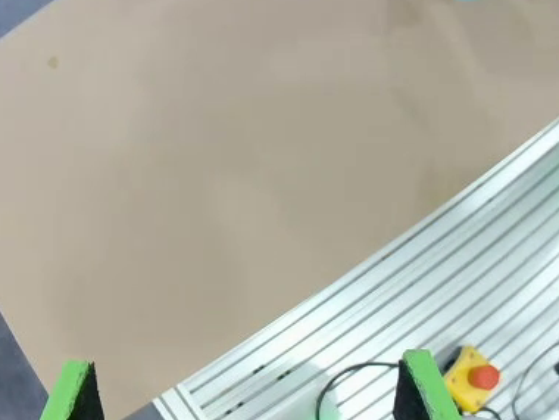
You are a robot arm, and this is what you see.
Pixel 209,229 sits 70.6 centimetres from the camera.
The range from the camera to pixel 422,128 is 72.6 centimetres.
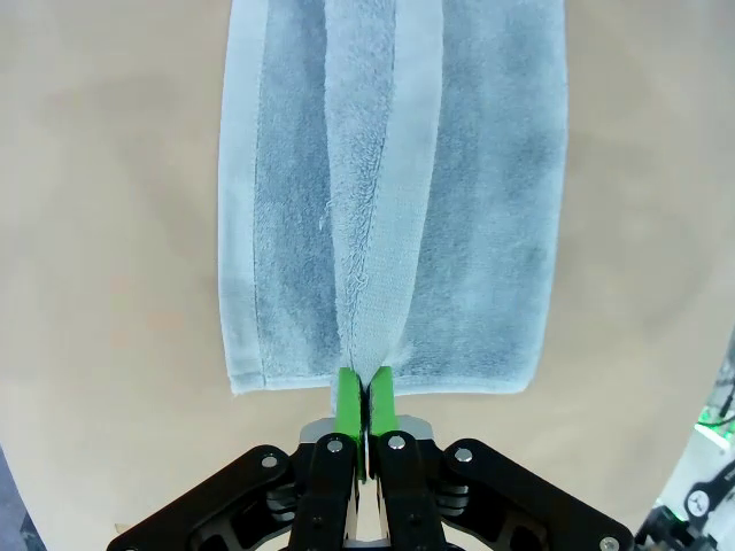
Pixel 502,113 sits 18.2 centimetres from the camera.
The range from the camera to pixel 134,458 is 22.3 centimetres.
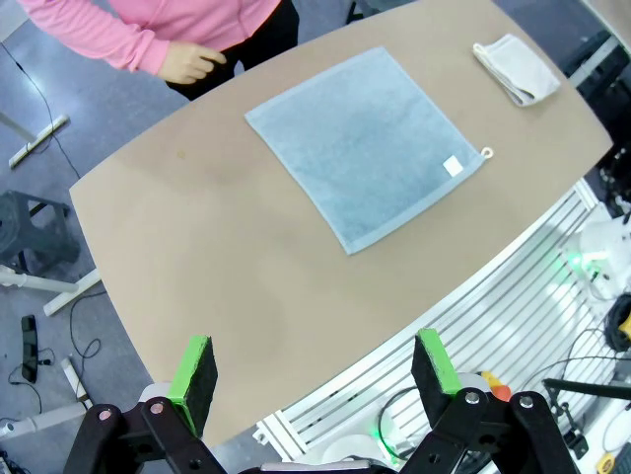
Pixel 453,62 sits 71.0 centimetres from the camera.
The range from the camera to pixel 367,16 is 141.8 centimetres.
